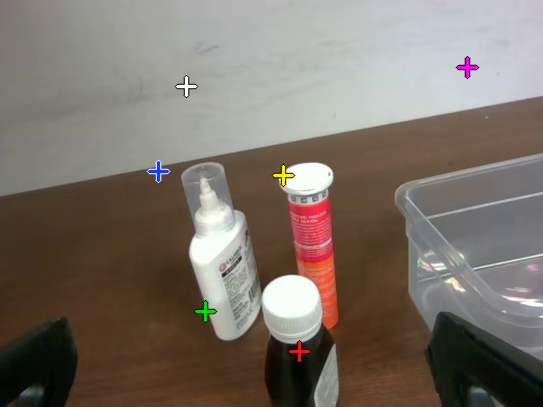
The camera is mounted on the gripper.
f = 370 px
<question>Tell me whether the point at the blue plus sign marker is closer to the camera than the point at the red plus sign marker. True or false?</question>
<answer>False.</answer>
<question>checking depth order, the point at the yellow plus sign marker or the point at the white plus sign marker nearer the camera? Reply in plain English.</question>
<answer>The point at the yellow plus sign marker, it seems.</answer>
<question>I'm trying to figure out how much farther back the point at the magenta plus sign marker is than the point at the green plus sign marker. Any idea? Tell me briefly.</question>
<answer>Approximately 26.1 centimeters.</answer>
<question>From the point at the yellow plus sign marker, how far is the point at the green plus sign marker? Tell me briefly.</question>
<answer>Roughly 16.2 centimeters.</answer>
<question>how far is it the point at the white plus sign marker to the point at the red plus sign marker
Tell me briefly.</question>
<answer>~48.3 centimeters</answer>
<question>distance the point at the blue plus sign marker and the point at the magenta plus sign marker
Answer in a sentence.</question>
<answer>The distance is about 52.6 centimeters.</answer>
